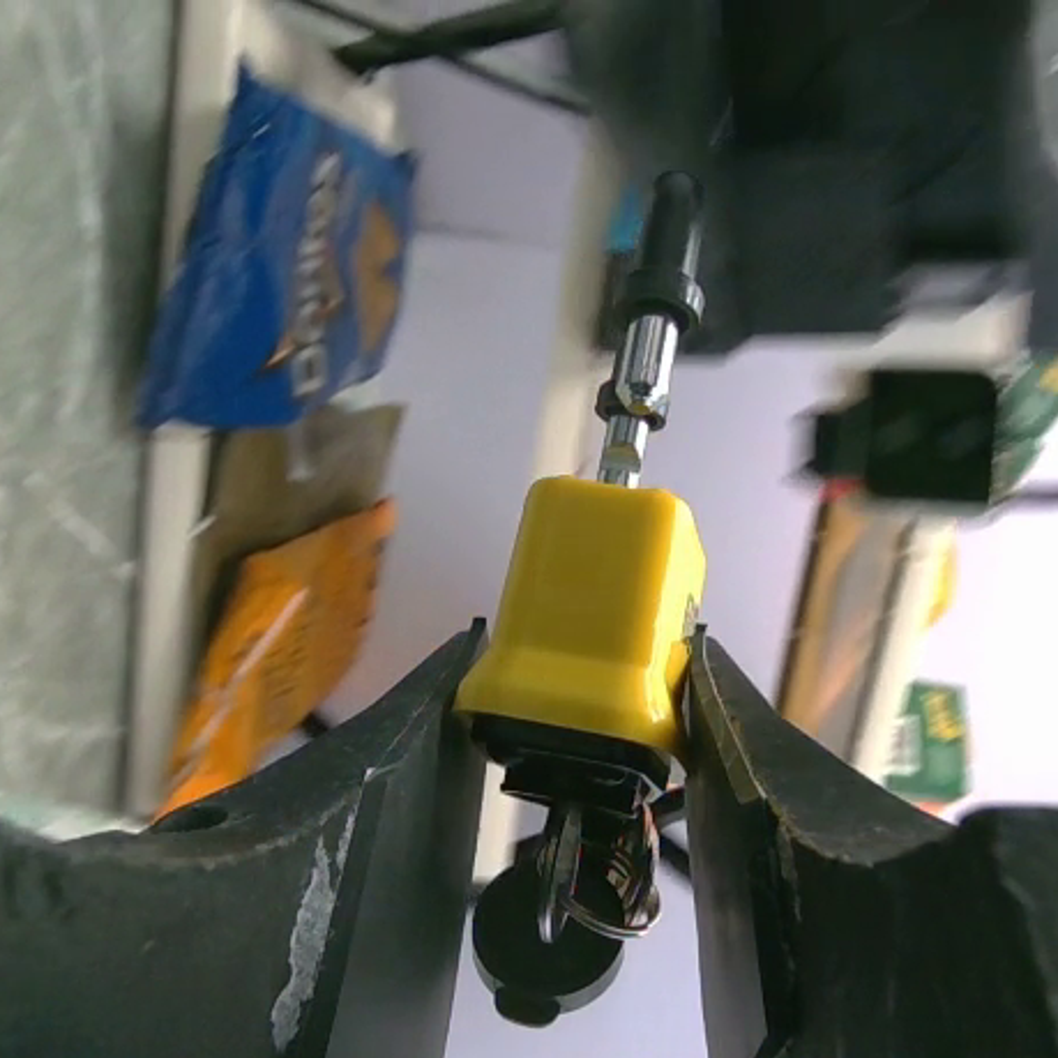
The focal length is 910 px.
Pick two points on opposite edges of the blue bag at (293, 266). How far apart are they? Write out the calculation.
Real size ≈ 18.4 cm
Edge pixels: (238, 427), (343, 125)
Size in the image = √((343 - 238)² + (427 - 125)²) = 320 px
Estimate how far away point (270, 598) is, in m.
0.508
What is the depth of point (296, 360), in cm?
51.0
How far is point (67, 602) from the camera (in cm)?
44.5
